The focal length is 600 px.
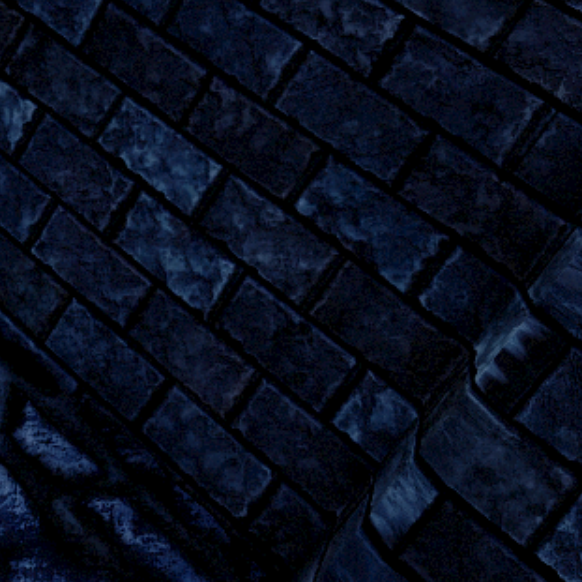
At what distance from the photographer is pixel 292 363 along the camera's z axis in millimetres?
1587

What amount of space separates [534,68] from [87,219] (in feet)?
4.01

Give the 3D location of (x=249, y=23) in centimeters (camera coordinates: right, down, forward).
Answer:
(-11, -69, 144)

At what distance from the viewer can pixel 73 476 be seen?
5.30 feet

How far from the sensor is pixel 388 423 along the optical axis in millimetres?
1551

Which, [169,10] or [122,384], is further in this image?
[122,384]

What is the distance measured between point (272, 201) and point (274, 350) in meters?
0.38

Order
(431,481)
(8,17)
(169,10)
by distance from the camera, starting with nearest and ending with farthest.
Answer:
(431,481) → (169,10) → (8,17)

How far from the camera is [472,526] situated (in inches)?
48.9

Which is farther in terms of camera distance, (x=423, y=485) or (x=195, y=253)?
(x=195, y=253)

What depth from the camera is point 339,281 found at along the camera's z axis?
151cm

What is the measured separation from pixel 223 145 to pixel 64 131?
49 cm

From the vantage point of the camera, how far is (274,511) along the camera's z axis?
1679 millimetres

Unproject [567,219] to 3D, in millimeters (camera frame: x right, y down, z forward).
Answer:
(618, -167, 1348)

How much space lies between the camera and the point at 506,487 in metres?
1.21

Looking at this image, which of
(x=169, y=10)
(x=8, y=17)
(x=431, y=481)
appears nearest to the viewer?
(x=431, y=481)

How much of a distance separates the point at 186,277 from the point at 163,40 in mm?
642

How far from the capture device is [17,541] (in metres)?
1.52

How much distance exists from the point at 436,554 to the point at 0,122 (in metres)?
1.55

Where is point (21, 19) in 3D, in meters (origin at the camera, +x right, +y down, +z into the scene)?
(-0.79, -0.78, 1.60)

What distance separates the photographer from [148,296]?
65.3 inches

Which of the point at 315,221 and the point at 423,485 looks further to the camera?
the point at 315,221

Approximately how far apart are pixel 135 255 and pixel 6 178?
18.6 inches
